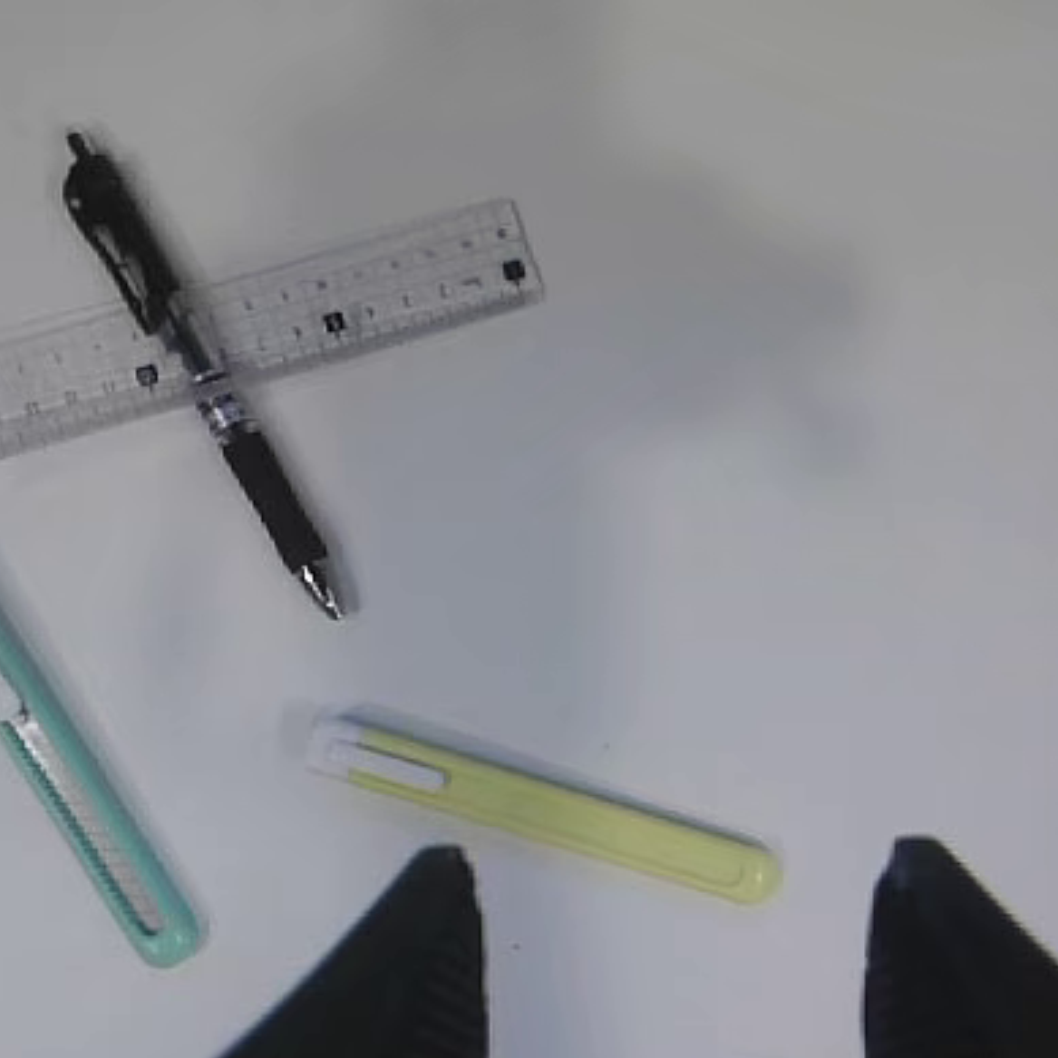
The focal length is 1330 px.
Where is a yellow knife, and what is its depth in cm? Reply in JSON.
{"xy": [542, 809], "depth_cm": 35.2}
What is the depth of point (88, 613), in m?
0.365
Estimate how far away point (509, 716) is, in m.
0.362
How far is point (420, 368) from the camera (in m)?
0.362
